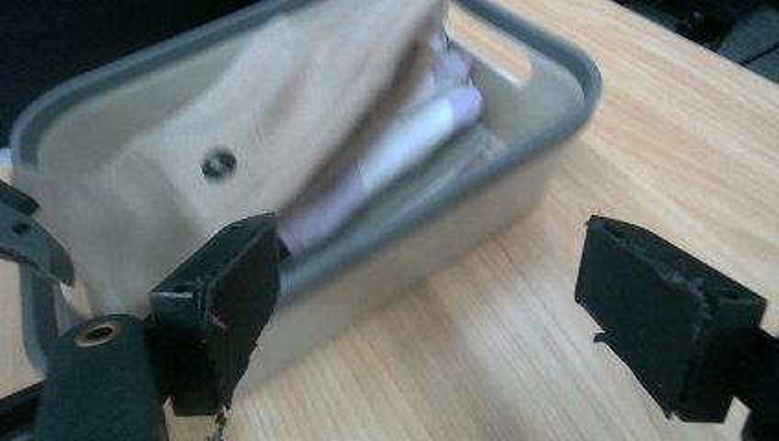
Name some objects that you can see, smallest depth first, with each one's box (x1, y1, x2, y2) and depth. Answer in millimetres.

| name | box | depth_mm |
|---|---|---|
| gray plastic bin | [11, 0, 601, 384] | 157 |
| white and purple tube | [279, 85, 483, 255] | 209 |
| white and purple tube | [401, 50, 472, 114] | 242 |

